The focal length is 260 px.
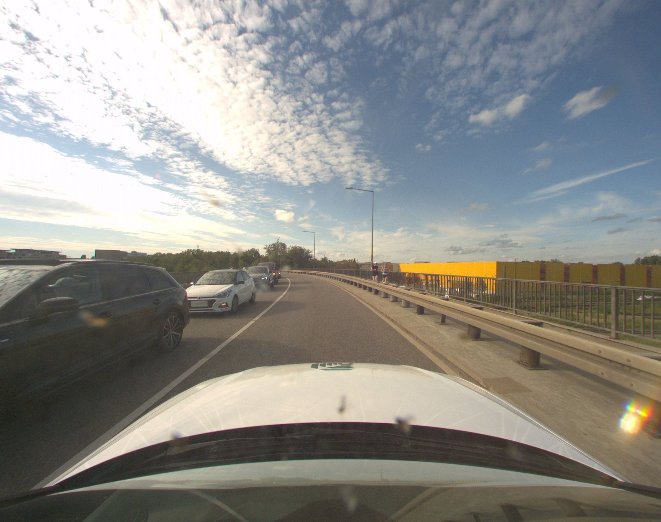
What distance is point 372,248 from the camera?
973 inches

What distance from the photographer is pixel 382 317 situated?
7.61 metres

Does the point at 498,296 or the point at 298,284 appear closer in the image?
the point at 498,296

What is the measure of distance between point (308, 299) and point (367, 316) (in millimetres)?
4787

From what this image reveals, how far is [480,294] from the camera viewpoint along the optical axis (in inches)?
362

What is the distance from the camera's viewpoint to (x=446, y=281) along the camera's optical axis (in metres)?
11.5

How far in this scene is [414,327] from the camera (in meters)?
5.98

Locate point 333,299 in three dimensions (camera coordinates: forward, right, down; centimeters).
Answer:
(1182, 15, 174)

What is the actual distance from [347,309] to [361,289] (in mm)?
6156

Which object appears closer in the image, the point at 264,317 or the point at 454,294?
the point at 264,317

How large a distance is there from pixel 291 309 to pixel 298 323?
2.32 meters

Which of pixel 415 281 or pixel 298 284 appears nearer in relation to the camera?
pixel 415 281

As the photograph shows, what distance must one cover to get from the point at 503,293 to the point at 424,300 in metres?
3.20

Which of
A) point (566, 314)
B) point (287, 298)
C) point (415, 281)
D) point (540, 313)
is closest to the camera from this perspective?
point (566, 314)

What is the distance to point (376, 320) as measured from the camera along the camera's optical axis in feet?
23.6

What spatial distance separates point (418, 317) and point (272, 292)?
10457 mm

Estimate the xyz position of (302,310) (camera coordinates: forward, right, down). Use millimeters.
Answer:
(8937, -989, 1688)

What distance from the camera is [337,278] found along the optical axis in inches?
1022

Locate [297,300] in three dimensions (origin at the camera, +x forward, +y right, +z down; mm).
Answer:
(11772, -1518, 1778)

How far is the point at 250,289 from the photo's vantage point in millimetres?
10924

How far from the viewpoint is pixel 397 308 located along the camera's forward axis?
8627mm

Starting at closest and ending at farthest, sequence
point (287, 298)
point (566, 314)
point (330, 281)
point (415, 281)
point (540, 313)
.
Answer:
point (566, 314) → point (540, 313) → point (287, 298) → point (415, 281) → point (330, 281)

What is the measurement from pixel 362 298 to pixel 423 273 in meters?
3.98
